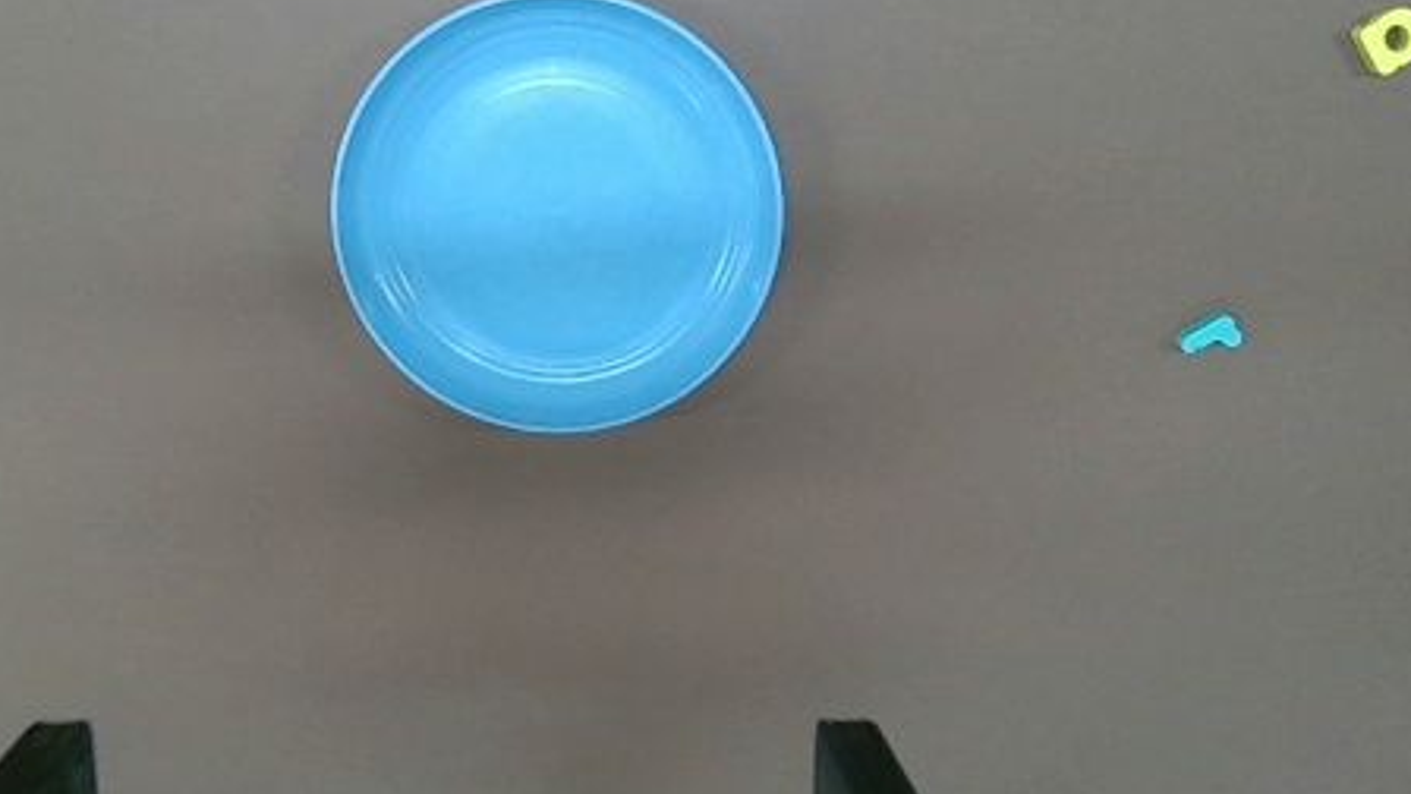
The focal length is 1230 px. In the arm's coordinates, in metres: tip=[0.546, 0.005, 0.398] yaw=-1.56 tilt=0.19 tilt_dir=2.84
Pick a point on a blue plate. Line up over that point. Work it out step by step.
Blue plate: at (559, 193)
Where the gripper would land: (563, 187)
Error right in the picture ≈ -0.002 m
Error up in the picture ≈ -0.003 m
Picture right, in the arm's axes = (cos(yaw), sin(yaw)) = (cos(-1.56), sin(-1.56)) = (0.011, -1.000)
Picture up, in the arm's axes = (-sin(yaw), cos(yaw)) = (1.000, 0.011)
Move = error right × picture right + error up × picture up = -0.002 × (0.011, -1.000) + (-0.003) × (1.000, 0.011) = (-0.003, 0.002) m
Target = tip + move = (0.546, 0.005) + (-0.003, 0.002) = (0.543, 0.007) m
Distance to move = √((-0.003)² + 0.002²) = 0.004 m
Lined up before the move (within 0.02 m)? 0.004 < 0.02, so yes
